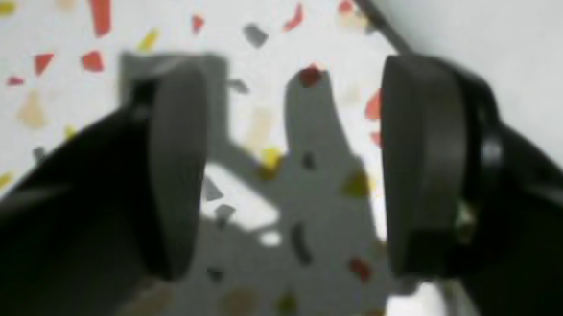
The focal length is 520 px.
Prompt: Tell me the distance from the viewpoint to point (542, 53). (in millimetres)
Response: Approx. 176 mm.

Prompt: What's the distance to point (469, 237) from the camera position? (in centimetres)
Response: Approx. 8.4 cm.

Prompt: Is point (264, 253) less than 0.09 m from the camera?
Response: No.

